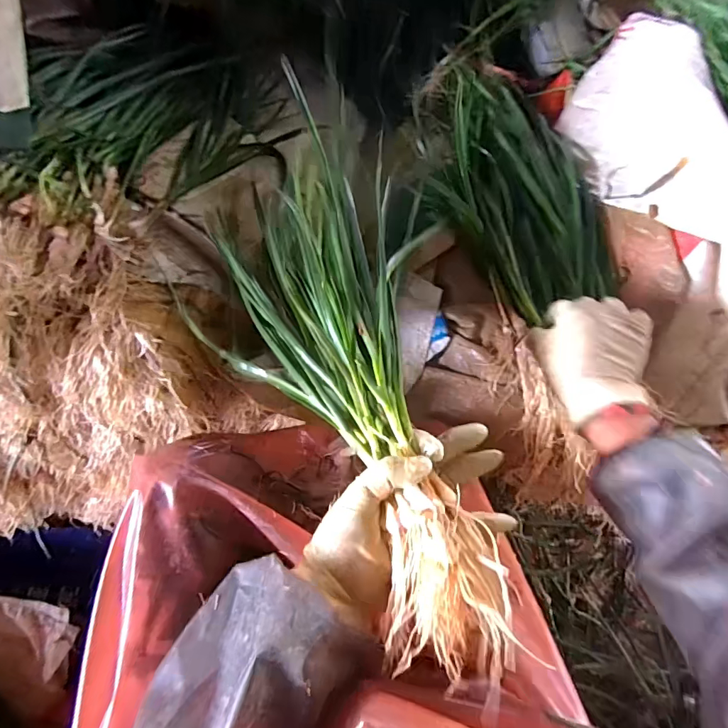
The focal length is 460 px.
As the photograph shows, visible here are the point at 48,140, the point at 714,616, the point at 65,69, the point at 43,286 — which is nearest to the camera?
the point at 714,616

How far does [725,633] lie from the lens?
277mm

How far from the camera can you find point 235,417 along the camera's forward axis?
54.0 cm

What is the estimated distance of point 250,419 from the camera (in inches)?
21.59

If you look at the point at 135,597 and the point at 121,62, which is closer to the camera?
the point at 135,597

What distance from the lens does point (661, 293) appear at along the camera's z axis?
0.466m

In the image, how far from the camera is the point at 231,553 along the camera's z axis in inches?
15.10

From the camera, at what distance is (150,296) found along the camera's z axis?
45.7 cm

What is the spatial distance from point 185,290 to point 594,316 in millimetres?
391

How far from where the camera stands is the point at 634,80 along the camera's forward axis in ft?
1.712

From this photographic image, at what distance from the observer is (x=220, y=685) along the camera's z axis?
0.285 meters

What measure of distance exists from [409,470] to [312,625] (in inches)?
4.39

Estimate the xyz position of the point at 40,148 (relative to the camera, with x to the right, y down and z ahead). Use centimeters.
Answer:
(-33.3, -22.2, 47.7)

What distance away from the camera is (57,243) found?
446 millimetres

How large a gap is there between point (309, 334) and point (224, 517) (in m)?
0.168

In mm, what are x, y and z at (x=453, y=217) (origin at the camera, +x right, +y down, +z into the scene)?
(106, -174, 551)

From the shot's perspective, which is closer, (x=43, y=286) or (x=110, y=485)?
(x=43, y=286)

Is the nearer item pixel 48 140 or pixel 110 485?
pixel 48 140

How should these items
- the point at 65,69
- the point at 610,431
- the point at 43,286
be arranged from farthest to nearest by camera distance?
1. the point at 65,69
2. the point at 43,286
3. the point at 610,431

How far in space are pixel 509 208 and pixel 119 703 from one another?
0.578 metres

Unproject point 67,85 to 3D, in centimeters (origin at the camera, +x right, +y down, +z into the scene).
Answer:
(-34.2, -32.1, 53.4)

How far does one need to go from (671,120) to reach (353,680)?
59.5cm

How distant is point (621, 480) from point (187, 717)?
1.040 feet
